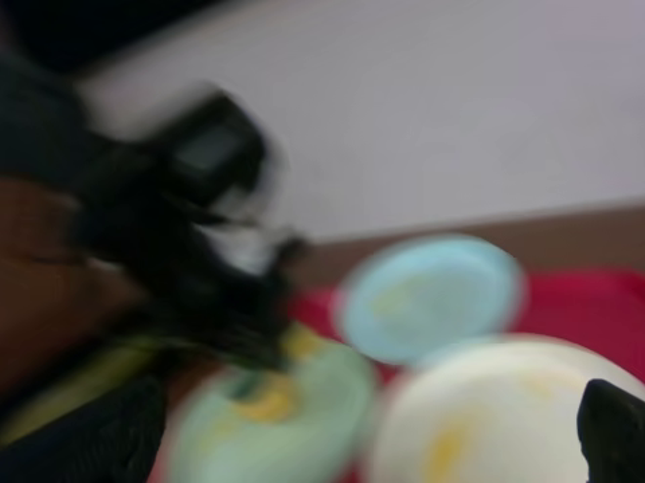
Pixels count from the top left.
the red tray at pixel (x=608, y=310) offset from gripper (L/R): right 201 millimetres
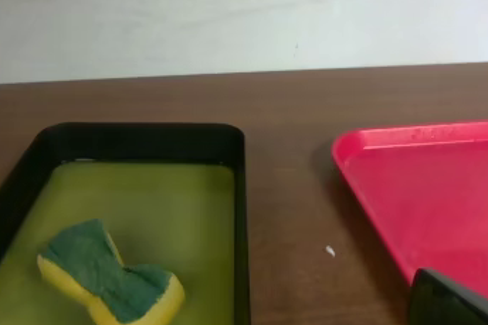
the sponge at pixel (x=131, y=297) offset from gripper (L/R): left 31 millimetres
